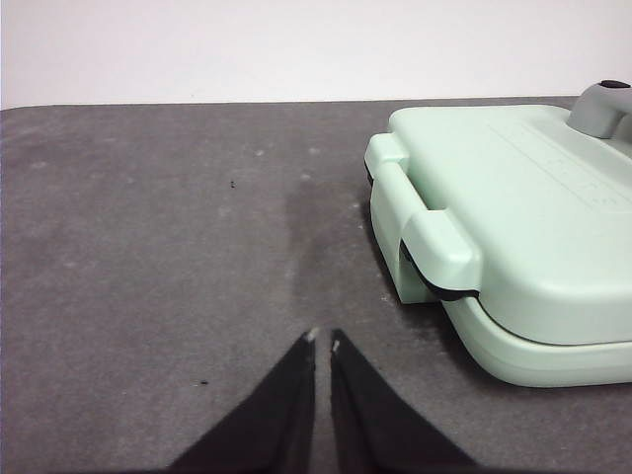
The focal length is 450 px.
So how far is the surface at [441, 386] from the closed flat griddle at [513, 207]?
108 millimeters

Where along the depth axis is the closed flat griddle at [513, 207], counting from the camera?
247 millimeters

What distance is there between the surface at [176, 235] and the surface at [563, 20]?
667 millimeters

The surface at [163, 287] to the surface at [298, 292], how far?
96 millimeters

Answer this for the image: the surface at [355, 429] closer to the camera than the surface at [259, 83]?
Yes

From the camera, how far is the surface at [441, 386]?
254 millimeters

